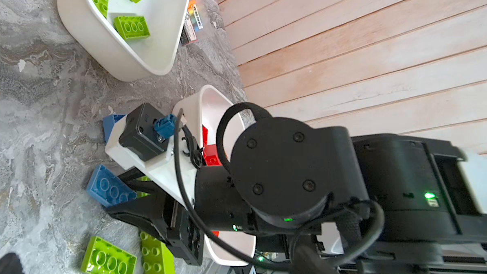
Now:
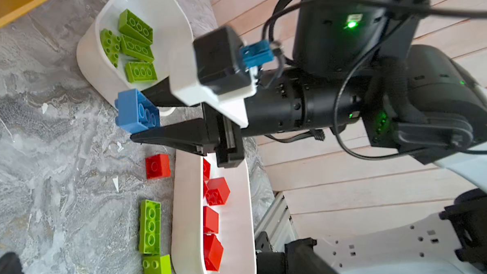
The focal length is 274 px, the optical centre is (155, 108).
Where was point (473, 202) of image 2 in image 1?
moved
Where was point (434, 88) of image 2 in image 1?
moved
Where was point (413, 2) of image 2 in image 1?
moved
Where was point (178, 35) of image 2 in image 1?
out of view
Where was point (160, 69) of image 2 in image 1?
[152, 26]
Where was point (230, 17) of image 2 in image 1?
out of view
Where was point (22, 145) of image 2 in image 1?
out of view
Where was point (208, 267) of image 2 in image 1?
hidden
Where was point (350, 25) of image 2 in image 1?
moved
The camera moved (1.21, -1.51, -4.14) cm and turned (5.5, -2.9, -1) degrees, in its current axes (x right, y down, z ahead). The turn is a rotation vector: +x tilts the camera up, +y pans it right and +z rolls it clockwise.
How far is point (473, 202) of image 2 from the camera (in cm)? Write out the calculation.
Match in image 1: it moved, so can't triangulate
Depth by eye: about 33.2 cm
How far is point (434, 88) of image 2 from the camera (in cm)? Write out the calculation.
Match in image 1: it moved, so can't triangulate
Depth by eye: about 20.8 cm
